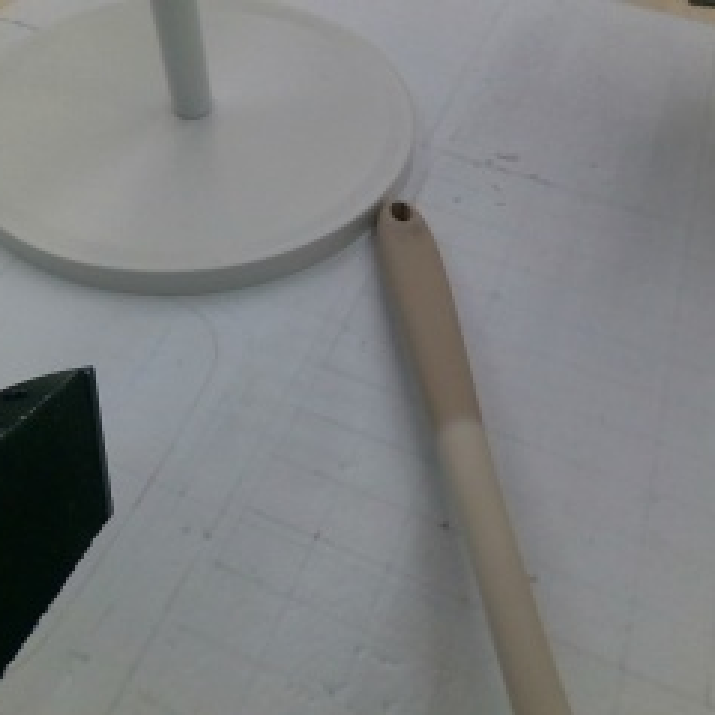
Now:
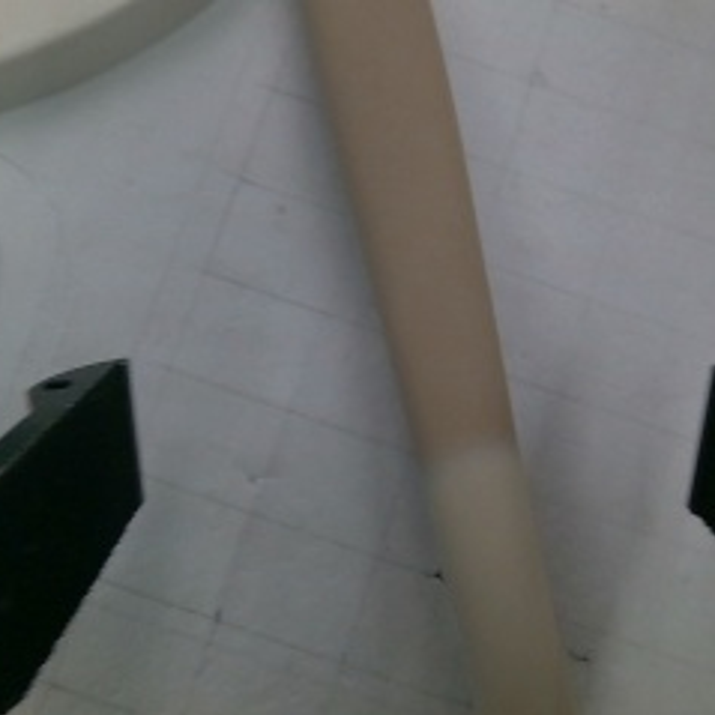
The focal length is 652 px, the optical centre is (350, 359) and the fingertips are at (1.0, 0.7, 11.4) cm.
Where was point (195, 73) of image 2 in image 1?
[324, 282]
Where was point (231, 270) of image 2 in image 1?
[336, 366]
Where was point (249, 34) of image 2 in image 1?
[352, 268]
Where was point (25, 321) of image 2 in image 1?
[227, 380]
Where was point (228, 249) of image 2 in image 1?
[335, 357]
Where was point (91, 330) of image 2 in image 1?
[260, 387]
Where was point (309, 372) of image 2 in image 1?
[374, 416]
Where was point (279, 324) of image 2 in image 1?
[359, 392]
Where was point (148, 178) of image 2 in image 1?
[297, 323]
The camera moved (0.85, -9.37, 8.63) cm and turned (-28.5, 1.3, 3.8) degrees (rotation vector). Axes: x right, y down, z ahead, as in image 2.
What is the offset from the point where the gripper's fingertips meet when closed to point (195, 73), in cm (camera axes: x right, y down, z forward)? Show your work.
In image 1: (324, 282)
Lens distortion: small
Without the rotation = (324, 282) rotated by (28.5, -1.3, -3.8) degrees = (283, -99)
Disparity in y = -99 - 73 = -172 px
Pixels from centre = -99 - 359 = -458 px
Depth = (focal length * move down - pixels from centre * move ahead) / disparity = (652 * (-9.37) - (-458) * 8.63) / (-172) = (-6109.24 - (-3952.54)) / (-172) = -2156.7 / (-172) = 12.5 cm
Right of the camera = (x - centre x) * depth / focal length = (195 - 350) * 12.5 / 652 = -3.0 cm
Down from the camera = (y - centre y) * depth / focal length = (73 - 359) * 12.5 / 652 = -5.5 cm
From the fingertips = (right, down, depth) - fingertips = (-3.0, -5.5, 12.5) - (1.0, 0.7, 11.4) = (-4.0, -6.2, 1.1) cm
Would closing now pinch that exact spot? no
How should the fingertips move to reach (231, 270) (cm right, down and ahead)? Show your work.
In image 1: (336, 366)
Lens distortion: small
Without the rotation = (336, 366) rotated by (28.5, -1.3, -3.8) degrees = (307, 16)
Disparity in y = 16 - 270 = -254 px
Pixels from centre = 16 - 359 = -343 px
Depth = (focal length * move down - pixels from centre * move ahead) / disparity = (652 * (-9.37) - (-343) * 8.63) / (-254) = (-6109.24 - (-2960.09)) / (-254) = -3149.15 / (-254) = 12.4 cm
Right of the camera = (x - centre x) * depth / focal length = (231 - 350) * 12.4 / 652 = -2.3 cm
Down from the camera = (y - centre y) * depth / focal length = (270 - 359) * 12.4 / 652 = -1.7 cm
From the fingertips = (right, down, depth) - fingertips = (-2.3, -1.7, 12.4) - (1.0, 0.7, 11.4) = (-3.3, -2.4, 1.0) cm
Would closing now pinch that exact spot? no
